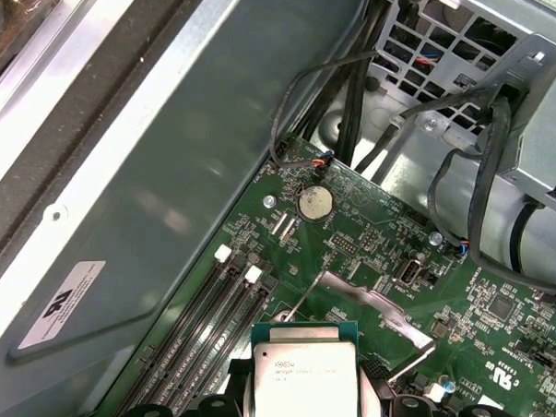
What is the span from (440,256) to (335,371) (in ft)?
0.343

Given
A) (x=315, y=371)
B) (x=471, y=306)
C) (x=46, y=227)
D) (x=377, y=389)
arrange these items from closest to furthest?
(x=46, y=227) → (x=377, y=389) → (x=315, y=371) → (x=471, y=306)

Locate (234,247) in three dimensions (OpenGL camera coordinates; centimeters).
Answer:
(-2.6, -2.3, -21.8)

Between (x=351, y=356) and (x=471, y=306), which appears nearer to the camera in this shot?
(x=351, y=356)

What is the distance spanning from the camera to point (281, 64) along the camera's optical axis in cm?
15.5

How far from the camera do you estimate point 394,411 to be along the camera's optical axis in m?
0.102

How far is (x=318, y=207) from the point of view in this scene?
217mm

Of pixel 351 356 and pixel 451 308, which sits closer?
pixel 351 356

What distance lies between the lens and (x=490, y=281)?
210 mm

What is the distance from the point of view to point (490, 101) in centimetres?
16.6

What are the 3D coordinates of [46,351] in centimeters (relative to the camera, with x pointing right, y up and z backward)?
(-7.6, -4.7, -11.7)

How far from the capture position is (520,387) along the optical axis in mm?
202

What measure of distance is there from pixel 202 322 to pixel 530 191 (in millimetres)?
177

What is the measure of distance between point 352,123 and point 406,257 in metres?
0.090

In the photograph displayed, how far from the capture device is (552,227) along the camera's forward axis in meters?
0.223

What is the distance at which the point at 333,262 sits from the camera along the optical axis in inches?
8.49

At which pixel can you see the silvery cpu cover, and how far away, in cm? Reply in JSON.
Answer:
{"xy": [366, 300], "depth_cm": 21.1}

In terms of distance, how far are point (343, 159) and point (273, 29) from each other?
122 millimetres
